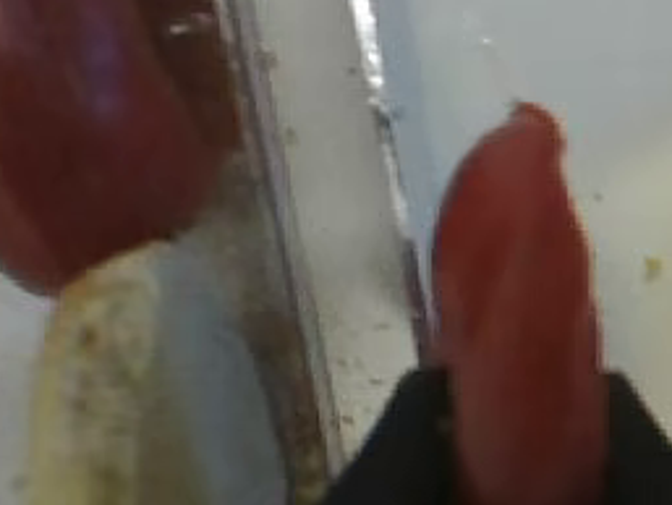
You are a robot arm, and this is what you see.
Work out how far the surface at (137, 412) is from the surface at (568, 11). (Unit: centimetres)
11.6 centimetres
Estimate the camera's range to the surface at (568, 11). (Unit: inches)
9.3 inches
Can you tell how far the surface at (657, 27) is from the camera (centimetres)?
23.5 centimetres
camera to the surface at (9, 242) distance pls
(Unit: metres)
0.188 metres
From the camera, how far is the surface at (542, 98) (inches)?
9.3 inches
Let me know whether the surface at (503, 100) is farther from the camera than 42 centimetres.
no
